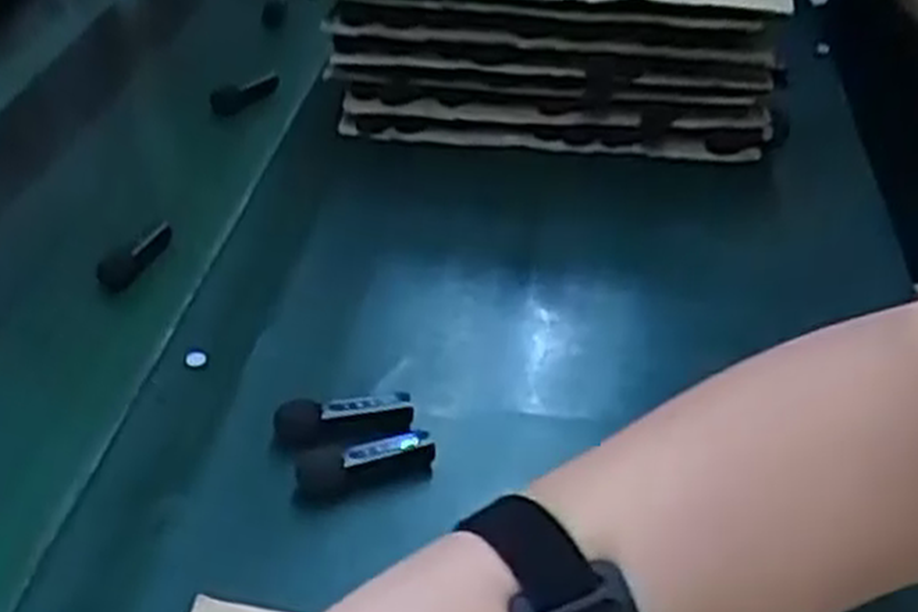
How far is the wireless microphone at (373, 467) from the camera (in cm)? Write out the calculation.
Opposite edges: (295, 480), (436, 446)
Actual span parallel to the image plane ≈ 6.7 cm
Apparent span = √((436 - 295)² + (480 - 446)²) = 145 px
Focal length ≈ 1110 px
Depth = focal length × actual span / apparent span = 1110 × 6.7 / 145 = 51.3 cm
